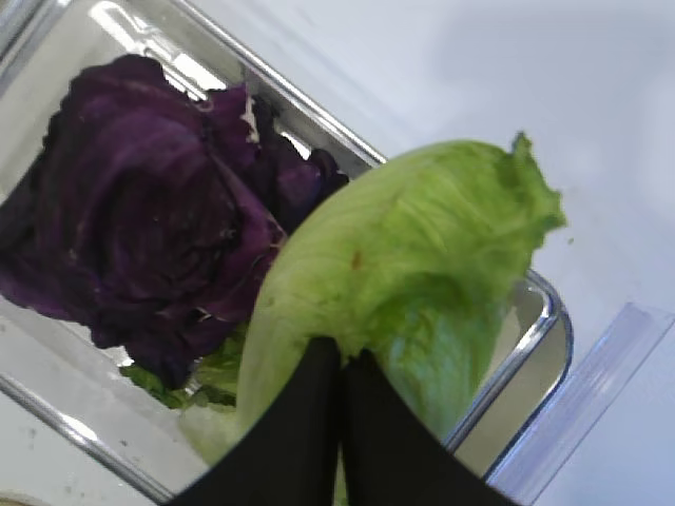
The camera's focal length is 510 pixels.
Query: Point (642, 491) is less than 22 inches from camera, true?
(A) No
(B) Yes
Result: B
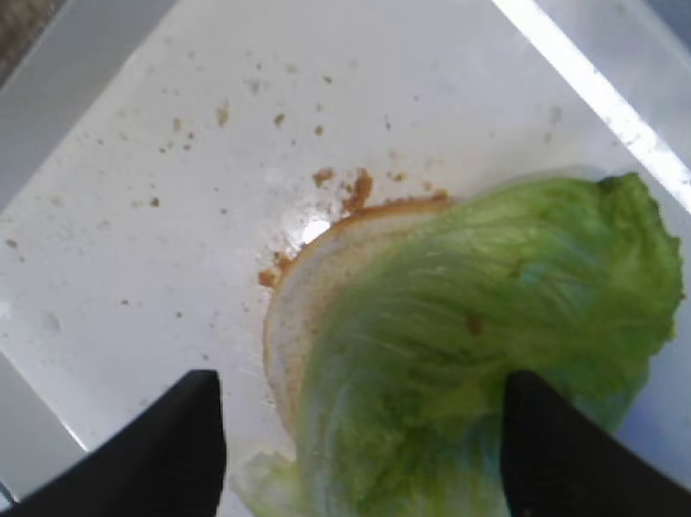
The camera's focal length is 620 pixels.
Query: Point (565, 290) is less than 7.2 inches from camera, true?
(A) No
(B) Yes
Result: B
